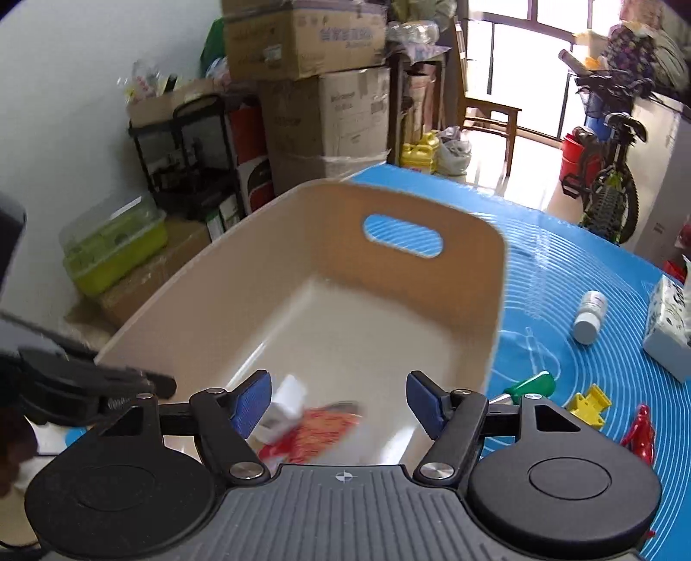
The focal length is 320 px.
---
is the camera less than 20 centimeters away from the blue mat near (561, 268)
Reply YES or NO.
NO.

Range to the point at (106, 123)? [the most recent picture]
Approx. 74.2 centimeters.

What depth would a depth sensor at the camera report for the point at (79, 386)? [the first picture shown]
Approx. 11.7 centimeters.

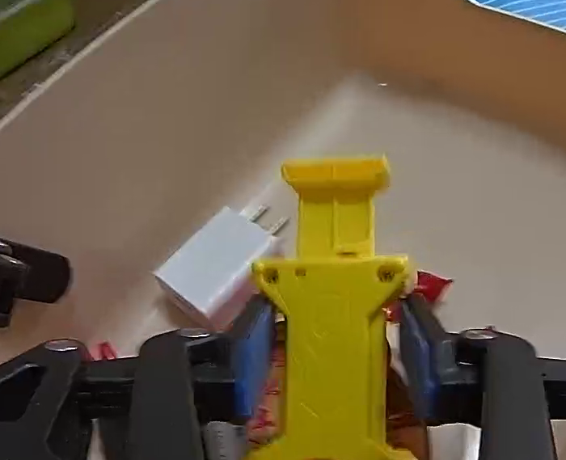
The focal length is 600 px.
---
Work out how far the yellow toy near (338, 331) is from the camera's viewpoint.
Approx. 12.9 centimeters.

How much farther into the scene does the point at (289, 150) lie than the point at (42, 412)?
Approx. 23.8 centimeters.

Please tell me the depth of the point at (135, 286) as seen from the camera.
Approx. 26.3 centimeters.

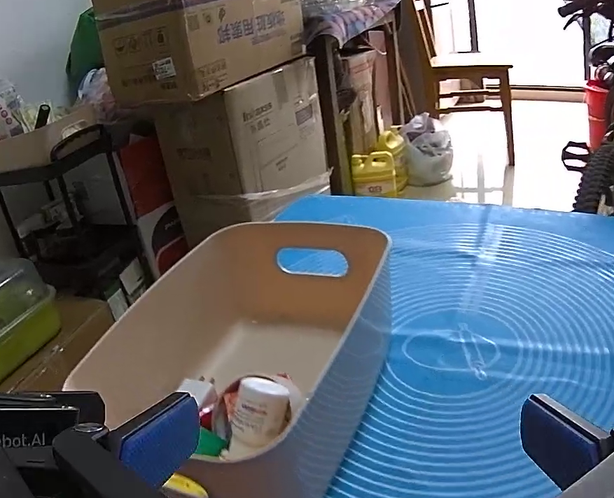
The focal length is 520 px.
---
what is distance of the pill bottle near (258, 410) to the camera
Approx. 36.1 centimeters.

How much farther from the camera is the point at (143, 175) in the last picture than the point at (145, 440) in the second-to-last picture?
122.0 centimeters.

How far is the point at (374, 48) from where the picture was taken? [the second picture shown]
Approx. 32.4 centimeters.

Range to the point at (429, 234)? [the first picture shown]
Approx. 43.6 centimeters.

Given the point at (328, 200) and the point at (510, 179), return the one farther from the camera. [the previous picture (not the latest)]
The point at (510, 179).

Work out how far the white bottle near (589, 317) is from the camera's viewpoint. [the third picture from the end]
Approx. 27.6 centimeters.

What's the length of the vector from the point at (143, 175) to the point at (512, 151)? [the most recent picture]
Approx. 149.2 centimeters.

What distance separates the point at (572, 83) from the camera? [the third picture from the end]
Approx. 173.8 centimeters.

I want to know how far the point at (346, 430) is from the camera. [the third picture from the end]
Approx. 19.2 centimeters.

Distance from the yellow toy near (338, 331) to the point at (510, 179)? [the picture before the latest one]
Approx. 19.0 centimeters.

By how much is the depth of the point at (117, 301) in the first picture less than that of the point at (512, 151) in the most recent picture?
134.1 centimeters.

